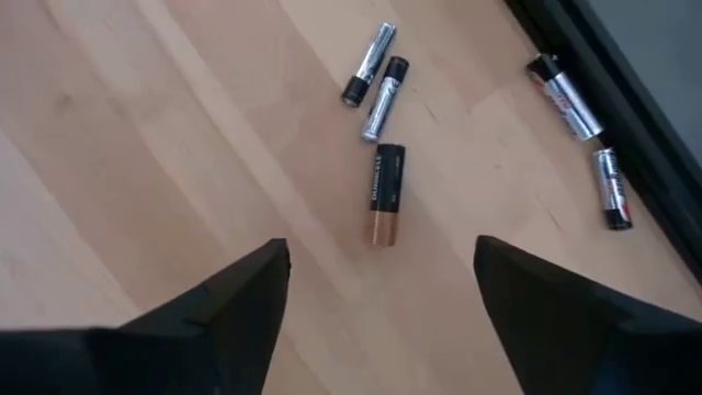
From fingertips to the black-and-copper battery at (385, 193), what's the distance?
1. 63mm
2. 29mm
1
